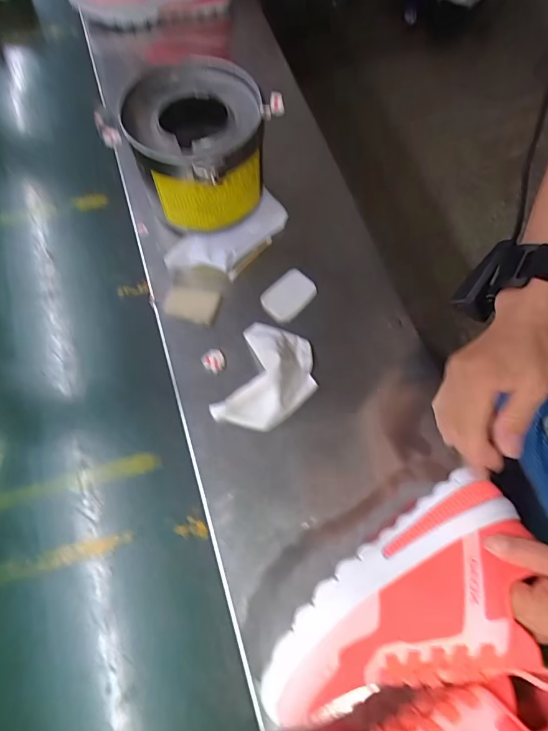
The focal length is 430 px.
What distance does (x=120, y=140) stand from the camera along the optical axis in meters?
0.40

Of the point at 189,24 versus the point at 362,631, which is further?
the point at 189,24

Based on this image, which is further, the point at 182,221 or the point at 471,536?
the point at 182,221

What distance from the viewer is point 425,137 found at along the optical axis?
1333 millimetres

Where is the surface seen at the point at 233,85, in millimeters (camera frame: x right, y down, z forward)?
(-43, -297, 452)

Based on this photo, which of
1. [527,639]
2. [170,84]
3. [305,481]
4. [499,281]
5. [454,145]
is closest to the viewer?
[527,639]

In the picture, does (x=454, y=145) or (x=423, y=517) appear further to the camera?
(x=454, y=145)

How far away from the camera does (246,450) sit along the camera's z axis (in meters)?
0.42

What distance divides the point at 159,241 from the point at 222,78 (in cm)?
18.6

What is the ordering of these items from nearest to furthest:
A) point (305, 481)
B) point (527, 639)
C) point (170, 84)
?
1. point (527, 639)
2. point (305, 481)
3. point (170, 84)

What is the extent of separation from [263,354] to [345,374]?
0.09 meters

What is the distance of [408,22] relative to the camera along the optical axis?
5.359 ft

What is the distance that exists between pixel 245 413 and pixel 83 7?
0.64m

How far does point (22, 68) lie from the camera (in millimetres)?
707

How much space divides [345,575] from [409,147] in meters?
1.38

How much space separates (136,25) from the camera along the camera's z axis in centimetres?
63.3

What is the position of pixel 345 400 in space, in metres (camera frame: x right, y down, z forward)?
(0.075, 0.036, 0.444)

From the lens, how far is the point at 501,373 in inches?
11.81

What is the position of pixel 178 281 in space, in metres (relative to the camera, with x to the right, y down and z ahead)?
(-0.107, -0.094, 0.477)

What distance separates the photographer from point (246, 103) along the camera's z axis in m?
0.45

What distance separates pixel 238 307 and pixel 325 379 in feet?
0.42

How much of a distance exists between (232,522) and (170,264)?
28.6 cm

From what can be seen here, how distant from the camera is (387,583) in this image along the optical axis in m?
0.30
